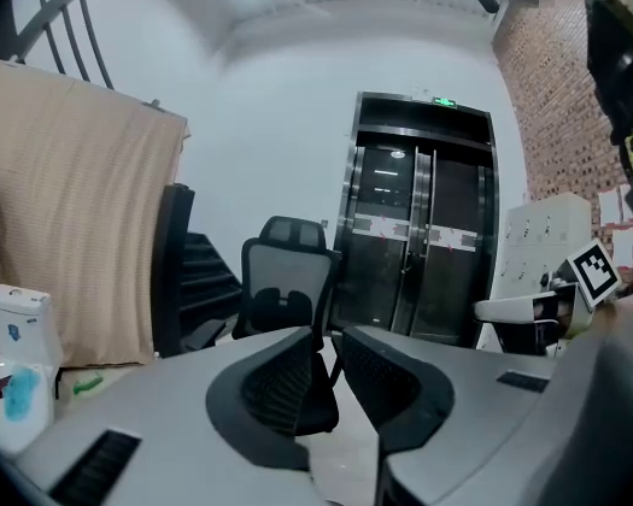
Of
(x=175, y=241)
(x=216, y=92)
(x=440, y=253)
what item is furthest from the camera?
(x=216, y=92)

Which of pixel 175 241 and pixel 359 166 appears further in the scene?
pixel 359 166

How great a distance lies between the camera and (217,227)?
2377 mm

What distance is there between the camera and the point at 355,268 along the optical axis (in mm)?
2172

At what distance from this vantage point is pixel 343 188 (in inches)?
78.68

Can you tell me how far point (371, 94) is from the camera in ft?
6.033

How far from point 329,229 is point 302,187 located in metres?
0.619

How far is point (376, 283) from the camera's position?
6.973 feet

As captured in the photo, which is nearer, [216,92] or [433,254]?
[433,254]

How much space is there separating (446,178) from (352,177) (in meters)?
1.240

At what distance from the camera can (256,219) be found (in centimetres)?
224.5

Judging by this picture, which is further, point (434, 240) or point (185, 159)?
point (185, 159)

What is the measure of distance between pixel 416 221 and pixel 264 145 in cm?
221.1

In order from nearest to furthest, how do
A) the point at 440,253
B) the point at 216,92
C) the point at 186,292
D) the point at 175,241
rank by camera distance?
the point at 175,241 < the point at 186,292 < the point at 440,253 < the point at 216,92

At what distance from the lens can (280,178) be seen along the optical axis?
7.056 feet

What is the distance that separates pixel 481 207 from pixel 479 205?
4.7 centimetres

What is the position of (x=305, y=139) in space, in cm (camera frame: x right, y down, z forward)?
(-15.9, -144.7, 206.0)

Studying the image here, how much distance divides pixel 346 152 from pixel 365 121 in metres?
0.588

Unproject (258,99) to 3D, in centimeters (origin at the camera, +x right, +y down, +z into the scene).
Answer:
(-93.4, -230.1, 216.6)

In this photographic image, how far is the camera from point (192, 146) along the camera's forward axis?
239.5cm

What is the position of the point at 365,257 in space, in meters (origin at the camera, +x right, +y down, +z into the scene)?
(0.592, 0.056, 2.138)

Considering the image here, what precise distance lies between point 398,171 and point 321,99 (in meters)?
1.466

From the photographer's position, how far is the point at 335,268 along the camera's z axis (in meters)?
0.989
